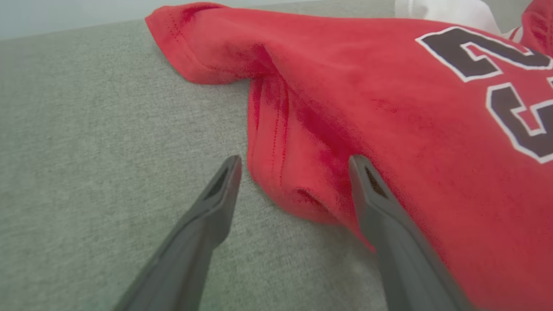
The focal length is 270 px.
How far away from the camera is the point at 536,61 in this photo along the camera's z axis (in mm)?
141

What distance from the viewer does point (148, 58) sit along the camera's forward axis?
185 mm

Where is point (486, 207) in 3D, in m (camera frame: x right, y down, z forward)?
(0.088, 0.022, 0.102)

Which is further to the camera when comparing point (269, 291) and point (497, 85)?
point (497, 85)

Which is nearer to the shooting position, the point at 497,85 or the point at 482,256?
the point at 482,256

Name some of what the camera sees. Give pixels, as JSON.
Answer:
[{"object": "red hem", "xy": [292, 188]}]

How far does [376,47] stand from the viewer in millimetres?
146

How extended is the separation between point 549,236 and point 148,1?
44.9 centimetres

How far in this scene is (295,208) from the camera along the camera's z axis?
11.7 cm

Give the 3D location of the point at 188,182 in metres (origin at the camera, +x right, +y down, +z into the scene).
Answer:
(-0.041, 0.013, 0.127)

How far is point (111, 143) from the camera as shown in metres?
0.137

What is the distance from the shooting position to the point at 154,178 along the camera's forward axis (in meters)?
0.127

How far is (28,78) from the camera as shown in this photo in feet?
0.541

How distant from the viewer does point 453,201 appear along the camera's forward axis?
10.4 cm

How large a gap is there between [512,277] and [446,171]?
4.8cm

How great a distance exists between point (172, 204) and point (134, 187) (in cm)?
2.1

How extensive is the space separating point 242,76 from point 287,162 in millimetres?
76
